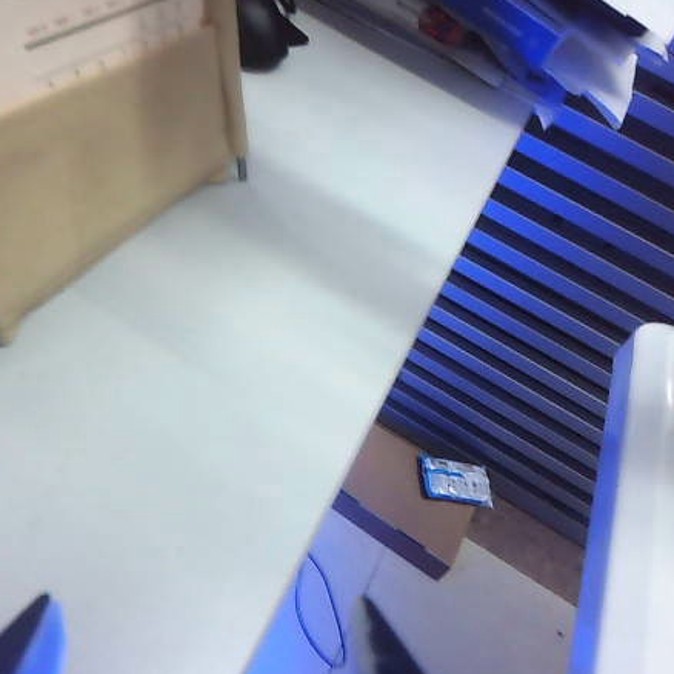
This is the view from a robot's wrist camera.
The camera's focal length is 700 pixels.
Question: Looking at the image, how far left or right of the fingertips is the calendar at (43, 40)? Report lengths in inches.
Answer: left 3.0 inches

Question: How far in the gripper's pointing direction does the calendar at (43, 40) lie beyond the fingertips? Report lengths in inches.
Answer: 8.4 inches

